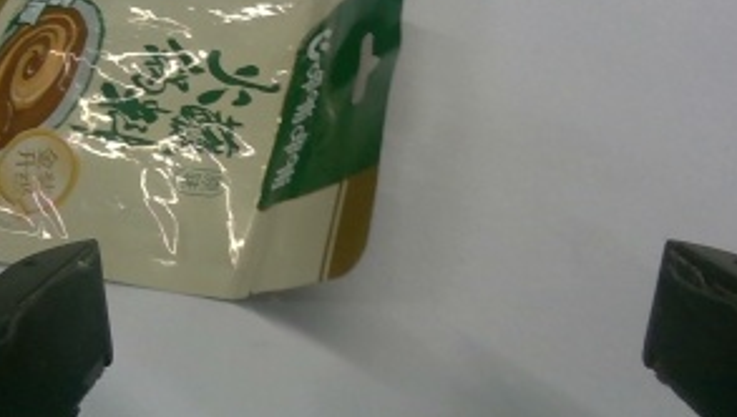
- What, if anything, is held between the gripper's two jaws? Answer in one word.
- Nothing
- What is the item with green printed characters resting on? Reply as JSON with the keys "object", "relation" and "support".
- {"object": "packet", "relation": "on", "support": "white surface"}
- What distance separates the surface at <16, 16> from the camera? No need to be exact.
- About 19 centimeters
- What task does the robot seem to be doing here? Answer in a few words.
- Probably reaching to pick up a packet
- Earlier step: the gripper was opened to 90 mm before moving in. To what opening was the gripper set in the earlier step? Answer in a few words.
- 90 mm
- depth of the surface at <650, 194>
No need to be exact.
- About 16 centimeters
